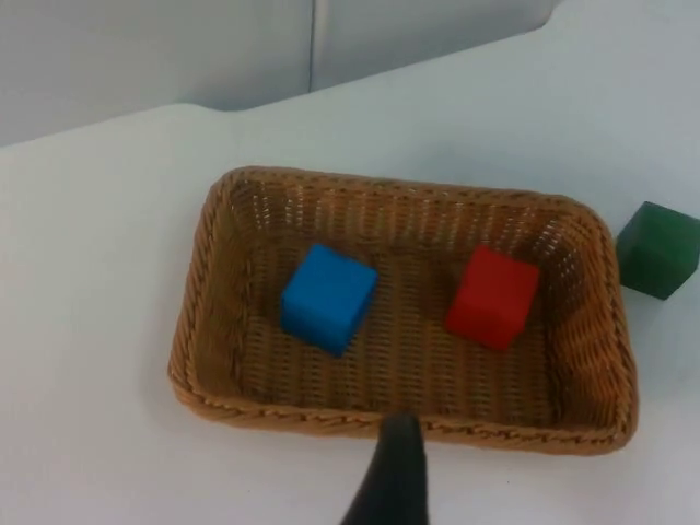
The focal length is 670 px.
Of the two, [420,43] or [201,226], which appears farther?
[420,43]

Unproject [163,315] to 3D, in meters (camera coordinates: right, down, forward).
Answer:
(-0.141, 0.030, 0.496)

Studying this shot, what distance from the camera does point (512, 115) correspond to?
637mm

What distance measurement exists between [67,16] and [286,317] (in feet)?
0.89

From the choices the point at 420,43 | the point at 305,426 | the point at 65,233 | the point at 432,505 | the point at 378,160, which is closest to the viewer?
the point at 305,426

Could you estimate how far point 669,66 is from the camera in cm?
69.5

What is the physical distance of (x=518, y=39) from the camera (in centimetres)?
69.4

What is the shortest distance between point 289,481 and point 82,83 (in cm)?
35.4

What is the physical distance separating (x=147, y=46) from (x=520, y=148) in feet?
1.09

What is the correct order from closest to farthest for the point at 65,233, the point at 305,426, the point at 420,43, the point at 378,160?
the point at 305,426, the point at 65,233, the point at 378,160, the point at 420,43

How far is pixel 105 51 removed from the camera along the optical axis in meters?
0.53

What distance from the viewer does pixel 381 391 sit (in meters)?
0.47

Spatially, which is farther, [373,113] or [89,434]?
[373,113]

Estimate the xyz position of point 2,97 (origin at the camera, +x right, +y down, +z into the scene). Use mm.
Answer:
(-272, -137, 522)

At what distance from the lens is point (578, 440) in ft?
1.35

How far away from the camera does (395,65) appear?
69.4 cm

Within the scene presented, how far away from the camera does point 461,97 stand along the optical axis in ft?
2.11

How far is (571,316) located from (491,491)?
0.14 m

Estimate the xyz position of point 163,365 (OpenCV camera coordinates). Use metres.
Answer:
(-0.135, 0.064, 0.476)

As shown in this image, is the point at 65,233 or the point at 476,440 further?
the point at 65,233

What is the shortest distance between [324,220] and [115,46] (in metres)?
0.21

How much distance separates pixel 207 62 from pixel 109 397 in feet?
0.97

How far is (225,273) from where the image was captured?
468 mm
